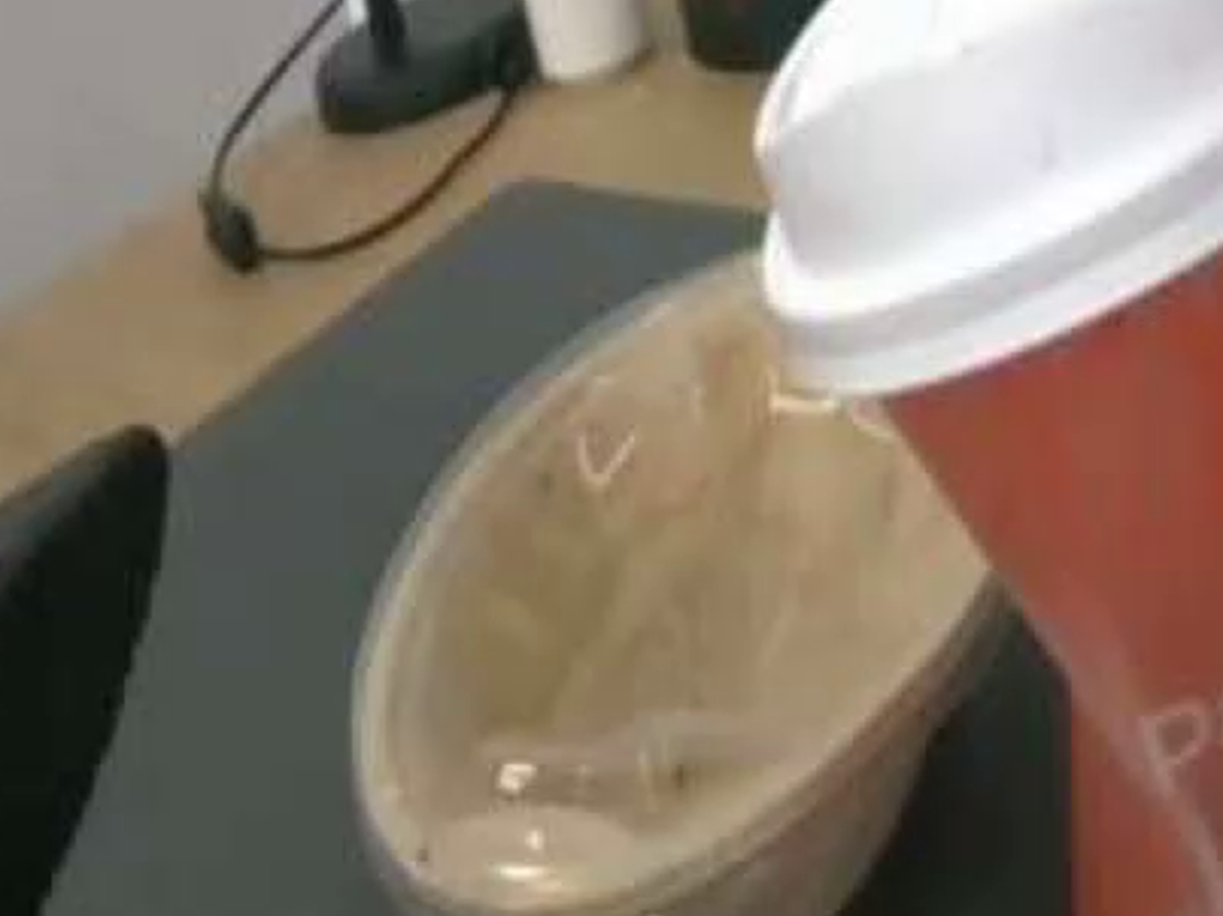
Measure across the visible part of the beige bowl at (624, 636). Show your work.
Actual span ≈ 13.8 cm
Opposite edges: (466, 445), (841, 899)
Span in the image = √((841 - 466)² + (899 - 445)²) = 589 px
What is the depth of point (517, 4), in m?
0.92
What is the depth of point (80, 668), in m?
0.10
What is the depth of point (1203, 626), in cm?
17.1
